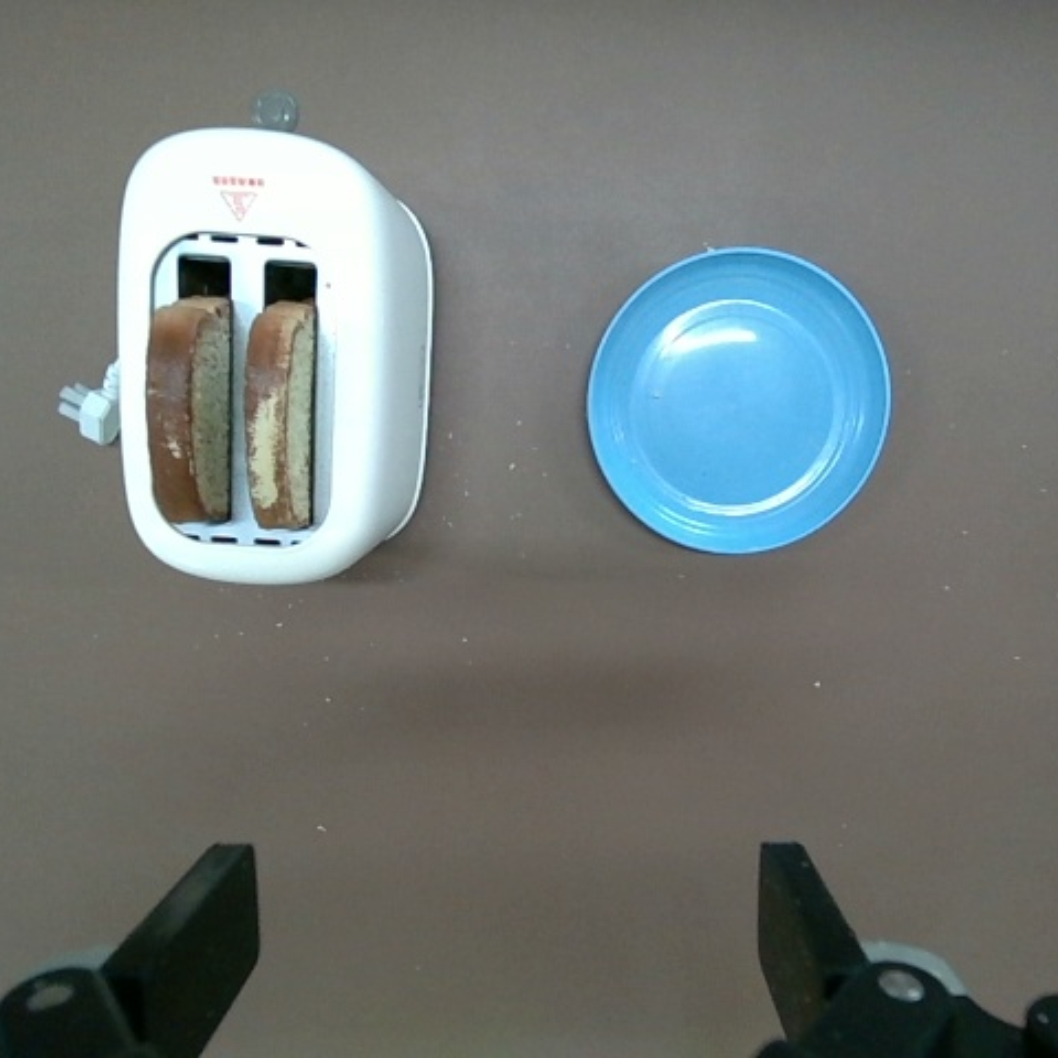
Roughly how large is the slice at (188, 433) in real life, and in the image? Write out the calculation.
Actual size ≈ 10.0 cm
Edges: (188, 298), (188, 521)
Apparent size = 521 − 298 = 223 px
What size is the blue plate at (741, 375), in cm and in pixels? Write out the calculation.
Actual size ≈ 19.8 cm
Edges: (739, 247), (739, 552)
Apparent size = 552 − 247 = 305 px
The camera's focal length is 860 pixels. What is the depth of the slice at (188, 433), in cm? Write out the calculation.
Depth = focal length × actual size / apparent size = 860 × 10.0 / 223 = 38.6 cm
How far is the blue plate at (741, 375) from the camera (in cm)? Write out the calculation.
Depth = focal length × actual size / apparent size = 860 × 19.8 / 305 = 55.8 cm
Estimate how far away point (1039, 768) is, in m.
0.635
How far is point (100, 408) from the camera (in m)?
0.548
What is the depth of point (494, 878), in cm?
64.2
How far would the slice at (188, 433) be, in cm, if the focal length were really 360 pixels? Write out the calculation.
Depth = focal length × actual size / apparent size = 360 × 10.0 / 223 = 16.1 cm
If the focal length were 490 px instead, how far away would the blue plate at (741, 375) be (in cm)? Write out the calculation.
Depth = focal length × actual size / apparent size = 490 × 19.8 / 305 = 31.8 cm
